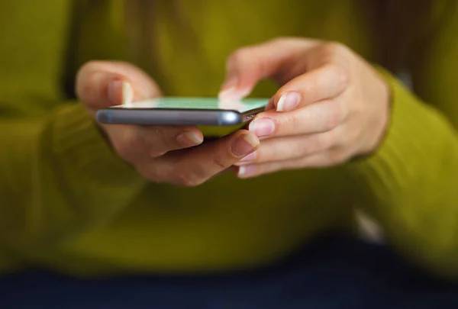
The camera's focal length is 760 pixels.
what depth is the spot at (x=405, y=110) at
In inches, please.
19.4 in
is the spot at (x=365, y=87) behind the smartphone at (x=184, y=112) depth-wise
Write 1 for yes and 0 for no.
1
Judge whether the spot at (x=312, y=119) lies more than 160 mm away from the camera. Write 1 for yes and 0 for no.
1
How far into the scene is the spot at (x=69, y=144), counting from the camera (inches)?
19.3 in
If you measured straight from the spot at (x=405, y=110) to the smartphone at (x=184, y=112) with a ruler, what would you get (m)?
0.202 m
